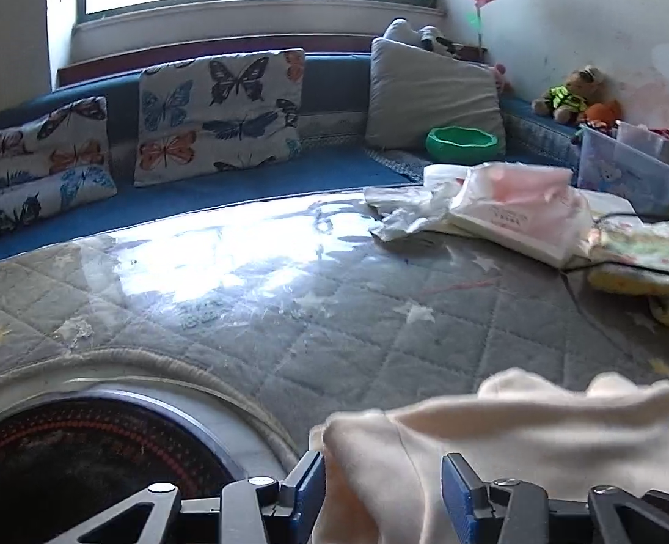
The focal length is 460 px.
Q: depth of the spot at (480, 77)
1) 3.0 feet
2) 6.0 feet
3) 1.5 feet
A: 2)
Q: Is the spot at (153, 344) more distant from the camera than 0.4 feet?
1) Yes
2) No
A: 1)
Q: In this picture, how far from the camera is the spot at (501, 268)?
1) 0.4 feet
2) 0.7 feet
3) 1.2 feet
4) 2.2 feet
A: 3)
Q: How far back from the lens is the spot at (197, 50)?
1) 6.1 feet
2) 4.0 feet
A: 1)
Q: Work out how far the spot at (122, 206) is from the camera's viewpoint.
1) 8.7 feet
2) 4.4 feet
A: 2)
